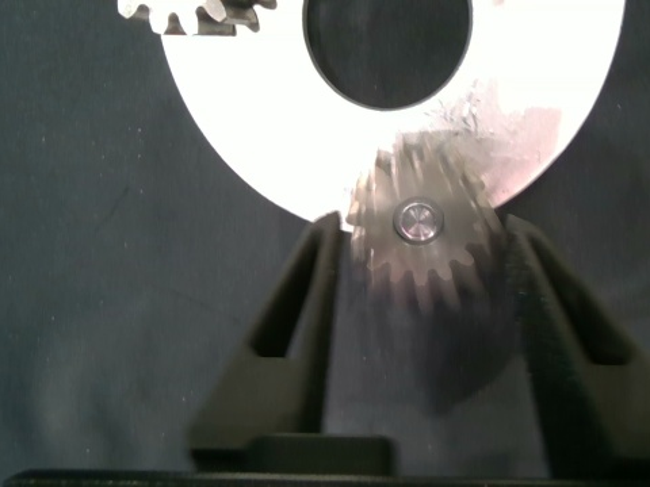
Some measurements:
**Question:** Any idea how wide the pin at column 417, row 221 is?
**Answer:** 1.2 centimetres.

**Question:** From this vantage point, how far off is the pin at column 417, row 221?
**Answer:** 11.2 centimetres.

**Question:** How far is the pin at column 417, row 221 located from the smaller gear at column 424, row 276?
**Answer:** 1.5 centimetres.

